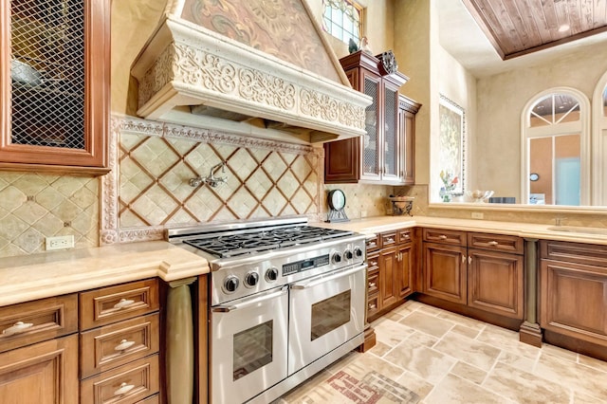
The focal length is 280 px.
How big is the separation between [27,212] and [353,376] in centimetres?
220

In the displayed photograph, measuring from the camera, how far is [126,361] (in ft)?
4.17

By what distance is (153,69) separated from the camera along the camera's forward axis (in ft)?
5.37

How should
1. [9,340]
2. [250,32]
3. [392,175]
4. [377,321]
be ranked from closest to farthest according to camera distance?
[9,340]
[250,32]
[377,321]
[392,175]

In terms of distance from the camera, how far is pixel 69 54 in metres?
1.34

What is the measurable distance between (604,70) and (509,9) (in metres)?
2.11

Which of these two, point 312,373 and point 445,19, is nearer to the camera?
point 312,373

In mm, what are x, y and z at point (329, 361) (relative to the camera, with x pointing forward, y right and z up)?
(1978, 181, -1112)

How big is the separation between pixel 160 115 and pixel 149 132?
0.21 metres

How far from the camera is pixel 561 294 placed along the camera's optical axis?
90.8 inches

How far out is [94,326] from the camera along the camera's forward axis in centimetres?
118

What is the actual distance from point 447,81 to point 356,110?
3.34m

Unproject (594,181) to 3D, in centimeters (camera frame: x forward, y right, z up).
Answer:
(458, 468, 33)

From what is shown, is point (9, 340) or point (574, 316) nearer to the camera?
point (9, 340)

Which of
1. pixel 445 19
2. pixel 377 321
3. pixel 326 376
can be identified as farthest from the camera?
pixel 445 19

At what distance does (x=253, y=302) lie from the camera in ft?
4.99

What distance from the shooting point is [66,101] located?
1.33 m

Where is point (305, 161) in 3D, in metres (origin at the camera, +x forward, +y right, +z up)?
(2.86, 0.02, 0.40)

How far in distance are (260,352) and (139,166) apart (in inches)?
54.6

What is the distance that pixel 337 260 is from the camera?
2.03 meters

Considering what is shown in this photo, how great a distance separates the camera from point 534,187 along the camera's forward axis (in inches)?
216

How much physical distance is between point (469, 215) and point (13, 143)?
3886 millimetres

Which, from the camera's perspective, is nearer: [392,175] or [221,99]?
[221,99]
